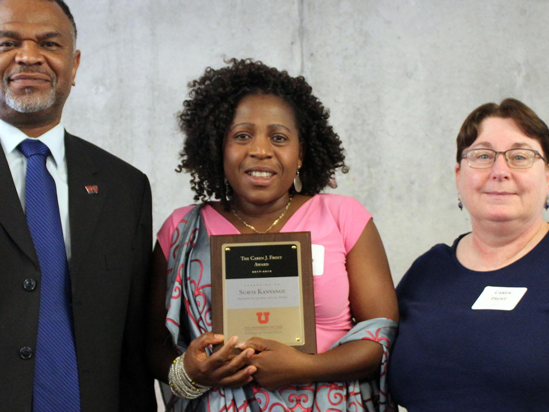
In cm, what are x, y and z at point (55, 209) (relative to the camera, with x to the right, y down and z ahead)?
(-66, 1, 200)

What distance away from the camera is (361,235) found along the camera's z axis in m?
2.18

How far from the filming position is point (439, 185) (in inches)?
154

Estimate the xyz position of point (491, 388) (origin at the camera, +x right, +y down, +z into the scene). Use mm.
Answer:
(586, 493, 1834)

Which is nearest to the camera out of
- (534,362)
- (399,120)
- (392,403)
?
(534,362)

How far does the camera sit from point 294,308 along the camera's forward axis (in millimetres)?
1932

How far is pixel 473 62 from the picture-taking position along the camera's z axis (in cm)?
394

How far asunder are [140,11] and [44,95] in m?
2.20

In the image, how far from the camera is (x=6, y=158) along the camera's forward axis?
6.51 feet

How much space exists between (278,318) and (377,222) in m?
2.09

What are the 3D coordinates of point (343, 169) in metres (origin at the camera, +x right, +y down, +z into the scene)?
(0.26, -0.14, 2.53)

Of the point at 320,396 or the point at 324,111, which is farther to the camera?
the point at 324,111

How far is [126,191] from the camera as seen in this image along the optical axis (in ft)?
7.28

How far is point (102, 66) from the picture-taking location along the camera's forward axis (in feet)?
13.4

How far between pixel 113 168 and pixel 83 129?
2.01 meters

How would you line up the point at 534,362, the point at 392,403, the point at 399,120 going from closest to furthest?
the point at 534,362 → the point at 392,403 → the point at 399,120

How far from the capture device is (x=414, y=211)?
12.9ft

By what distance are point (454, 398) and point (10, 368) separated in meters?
1.23

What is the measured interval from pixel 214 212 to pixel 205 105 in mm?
401

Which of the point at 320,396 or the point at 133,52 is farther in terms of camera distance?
the point at 133,52

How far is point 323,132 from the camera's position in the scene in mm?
2442

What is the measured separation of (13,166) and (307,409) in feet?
3.72

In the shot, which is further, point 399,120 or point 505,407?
point 399,120
